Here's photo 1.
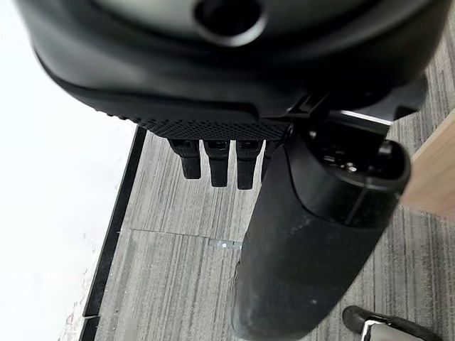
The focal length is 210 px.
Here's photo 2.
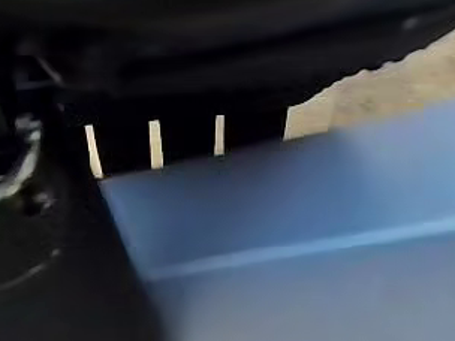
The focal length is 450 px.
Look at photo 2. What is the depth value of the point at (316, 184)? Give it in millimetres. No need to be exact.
77mm.
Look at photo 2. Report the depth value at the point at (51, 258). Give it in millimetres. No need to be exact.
57mm.
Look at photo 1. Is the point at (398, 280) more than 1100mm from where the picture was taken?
No.
